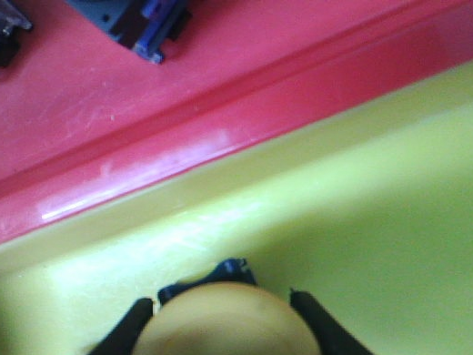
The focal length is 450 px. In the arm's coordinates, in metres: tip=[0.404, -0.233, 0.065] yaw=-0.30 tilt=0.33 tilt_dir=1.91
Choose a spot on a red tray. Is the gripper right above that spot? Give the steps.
Red tray: at (83, 125)
Spot straight below the gripper: (230, 331)
Error right in the image ≈ -0.064 m
Error up in the image ≈ 0.060 m
Image right, in the arm's axes = (cos(yaw), sin(yaw)) = (cos(-0.30), sin(-0.30)) = (0.955, -0.296)
Image up, in the arm's axes = (-sin(yaw), cos(yaw)) = (0.296, 0.955)
Move = error right × image right + error up × image up = -0.064 × (0.955, -0.296) + 0.060 × (0.296, 0.955) = (-0.043, 0.076) m
Target = tip + move = (0.404, -0.233) + (-0.043, 0.076) = (0.361, -0.157) m
Distance to move = √((-0.043)² + 0.076²) = 0.087 m
Lined up (within 0.02 m)? 0.087 ≥ 0.02, so no
